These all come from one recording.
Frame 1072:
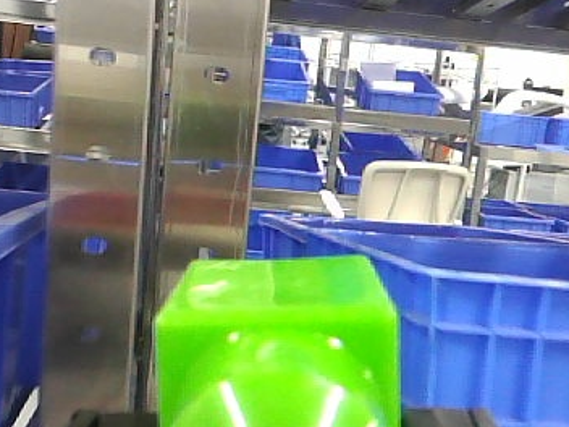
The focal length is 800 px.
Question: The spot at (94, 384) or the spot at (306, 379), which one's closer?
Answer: spot at (306, 379)

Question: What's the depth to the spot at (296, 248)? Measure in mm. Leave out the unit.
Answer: 746

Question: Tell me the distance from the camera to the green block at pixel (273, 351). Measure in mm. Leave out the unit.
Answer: 90

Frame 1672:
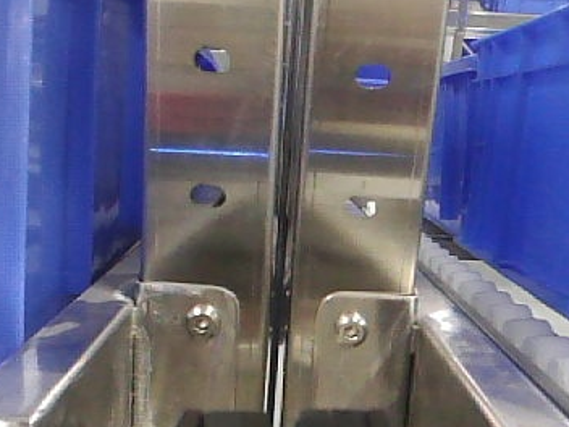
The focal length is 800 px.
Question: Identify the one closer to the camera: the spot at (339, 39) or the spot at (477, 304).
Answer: spot at (339, 39)

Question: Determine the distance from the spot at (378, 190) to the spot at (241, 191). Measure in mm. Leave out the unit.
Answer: 50

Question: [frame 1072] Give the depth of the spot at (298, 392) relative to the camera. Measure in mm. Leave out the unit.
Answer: 85

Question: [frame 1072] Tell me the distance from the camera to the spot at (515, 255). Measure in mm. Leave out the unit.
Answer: 852

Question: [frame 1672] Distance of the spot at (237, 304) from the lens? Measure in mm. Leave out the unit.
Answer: 294

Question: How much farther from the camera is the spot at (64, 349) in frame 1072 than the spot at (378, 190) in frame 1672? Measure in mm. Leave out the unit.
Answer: 153

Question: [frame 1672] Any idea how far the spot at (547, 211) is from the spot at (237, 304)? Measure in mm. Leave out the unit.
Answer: 231

